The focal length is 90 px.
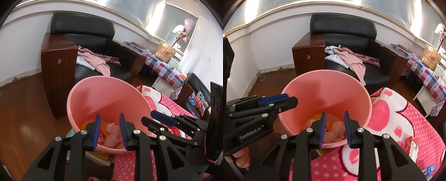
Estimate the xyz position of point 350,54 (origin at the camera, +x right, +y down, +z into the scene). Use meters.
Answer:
(0.139, -0.326, 0.688)

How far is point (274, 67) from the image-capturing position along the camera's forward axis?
3.707 ft

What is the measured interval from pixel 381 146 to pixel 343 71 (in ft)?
1.79

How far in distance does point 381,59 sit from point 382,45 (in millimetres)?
149

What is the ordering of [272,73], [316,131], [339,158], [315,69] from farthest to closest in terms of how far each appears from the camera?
[272,73], [315,69], [339,158], [316,131]

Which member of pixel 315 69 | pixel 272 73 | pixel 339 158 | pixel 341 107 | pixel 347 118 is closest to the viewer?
pixel 347 118

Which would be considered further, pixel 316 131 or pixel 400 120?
pixel 400 120

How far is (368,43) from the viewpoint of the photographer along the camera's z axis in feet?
2.75

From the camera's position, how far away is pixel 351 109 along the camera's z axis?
28.2 centimetres

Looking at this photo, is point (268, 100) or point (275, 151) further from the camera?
point (268, 100)

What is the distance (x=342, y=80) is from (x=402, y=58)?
24.89 inches

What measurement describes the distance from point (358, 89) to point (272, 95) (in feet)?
3.23

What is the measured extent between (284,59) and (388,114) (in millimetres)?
1415

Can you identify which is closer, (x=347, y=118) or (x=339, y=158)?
(x=347, y=118)

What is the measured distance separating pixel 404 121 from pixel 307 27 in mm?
1249

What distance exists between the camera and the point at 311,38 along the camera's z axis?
1.831 ft

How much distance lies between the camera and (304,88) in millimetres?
268

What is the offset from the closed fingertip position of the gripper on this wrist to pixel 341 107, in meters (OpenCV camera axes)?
(0.027, 0.028, 0.216)

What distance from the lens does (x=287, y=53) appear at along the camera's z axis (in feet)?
3.43

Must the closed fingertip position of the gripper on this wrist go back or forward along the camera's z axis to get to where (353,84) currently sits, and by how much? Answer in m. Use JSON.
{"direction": "forward", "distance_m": 0.124}

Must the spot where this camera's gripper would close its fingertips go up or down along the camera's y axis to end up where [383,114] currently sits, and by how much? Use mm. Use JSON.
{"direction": "down", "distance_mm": 24}

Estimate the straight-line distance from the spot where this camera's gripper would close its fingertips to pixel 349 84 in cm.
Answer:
15.5

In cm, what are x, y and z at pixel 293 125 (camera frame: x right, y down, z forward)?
(-11.0, 8.8, 19.5)

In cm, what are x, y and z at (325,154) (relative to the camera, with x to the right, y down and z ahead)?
(-1.8, 12.6, 13.8)

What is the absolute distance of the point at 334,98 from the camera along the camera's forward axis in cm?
33.7

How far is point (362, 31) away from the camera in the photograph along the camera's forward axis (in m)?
0.79

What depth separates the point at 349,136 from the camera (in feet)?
0.24
